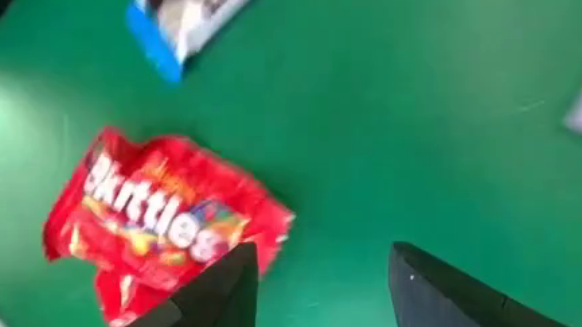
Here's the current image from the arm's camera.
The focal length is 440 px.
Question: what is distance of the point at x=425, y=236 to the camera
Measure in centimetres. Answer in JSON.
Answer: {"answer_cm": 13}

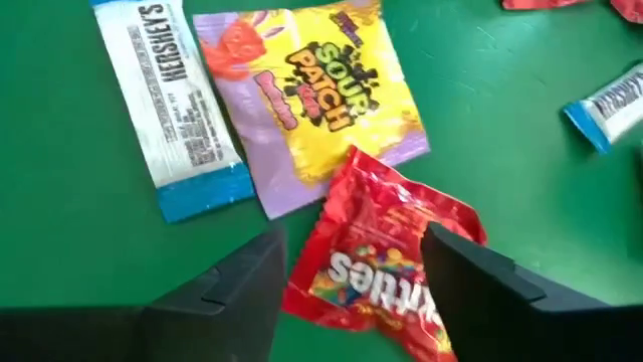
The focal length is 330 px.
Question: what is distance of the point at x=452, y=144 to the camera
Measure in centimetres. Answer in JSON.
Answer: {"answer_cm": 16}

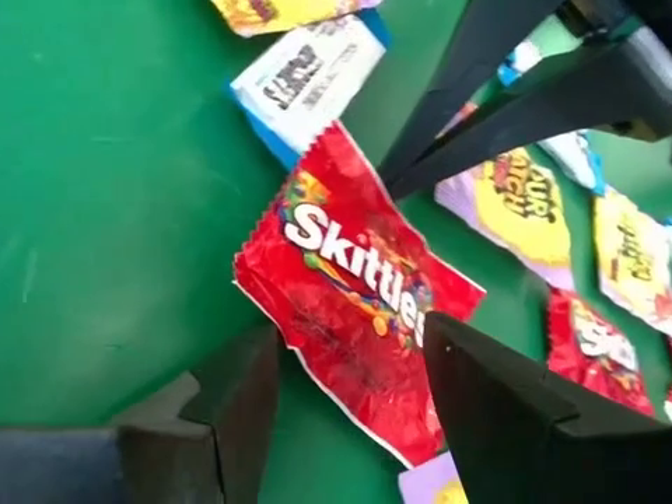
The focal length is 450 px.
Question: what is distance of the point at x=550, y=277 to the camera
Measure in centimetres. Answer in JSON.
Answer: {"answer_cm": 20}

